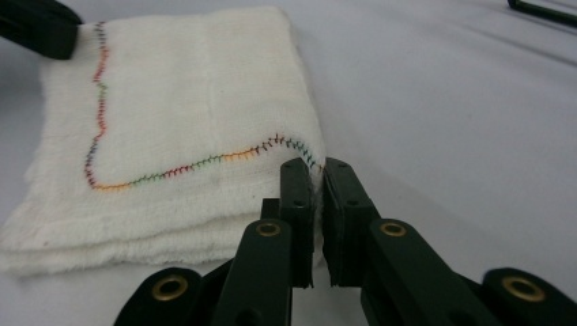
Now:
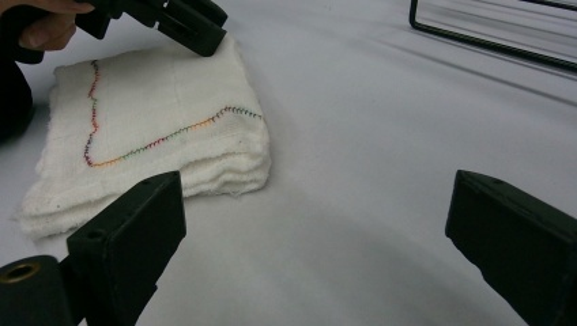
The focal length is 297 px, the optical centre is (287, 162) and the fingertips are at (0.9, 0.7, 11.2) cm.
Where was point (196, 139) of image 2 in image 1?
[233, 178]
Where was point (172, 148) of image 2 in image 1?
[198, 185]
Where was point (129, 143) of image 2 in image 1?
[143, 163]
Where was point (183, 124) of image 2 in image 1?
[214, 149]
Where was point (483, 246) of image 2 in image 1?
out of view
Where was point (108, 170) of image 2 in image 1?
[113, 199]
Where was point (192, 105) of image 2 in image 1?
[229, 121]
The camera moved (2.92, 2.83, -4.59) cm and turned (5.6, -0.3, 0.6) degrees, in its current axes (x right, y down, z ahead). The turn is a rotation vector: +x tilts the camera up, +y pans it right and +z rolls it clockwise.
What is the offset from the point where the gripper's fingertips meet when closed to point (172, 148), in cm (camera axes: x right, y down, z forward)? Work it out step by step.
In image 1: (198, 185)
Lens distortion: small
Corrected for the turn = (198, 185) rotated by (-5.6, 0.3, -0.6) degrees = (199, 215)
Disparity in y = 215 − 148 = 67 px
Pixels from centre = 215 − 162 = 53 px
Depth = (focal length × move down − pixels from centre × move ahead) / disparity = (297 × 2.83 − 53 × (-4.59)) / 67 = (840.51 − (-243.27)) / 67 = 1083.78 / 67 = 16.2 cm
Right of the camera = (x − centre x) × depth / focal length = (172 − 287) × 16.2 / 297 = -6.3 cm
Down from the camera = (y − centre y) × depth / focal length = (148 − 162) × 16.2 / 297 = -0.8 cm
Offset = (right, down, depth) − fingertips = (-6.3, -0.8, 16.2) − (0.9, 0.7, 11.2) = (-7.2, -1.5, 5.0) cm
If I closed now, would that point be between the fingertips? no
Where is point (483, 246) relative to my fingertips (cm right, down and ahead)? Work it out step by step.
In image 1: out of view, so can't triangulate
Depth ≈ 8.0 cm
Right of the camera = (x − centre x) × depth / focal length = (483 − 287) × 8.0 / 297 = 5.3 cm
Down from the camera = (y − centre y) × depth / focal length = (246 − 162) × 8.0 / 297 = 2.3 cm
Offset = (right, down, depth) − fingertips = (5.3, 2.3, 8.0) − (0.9, 0.7, 11.2) = (4.4, 1.6, -3.2) cm
If I closed now, would that point be between the fingertips? maybe
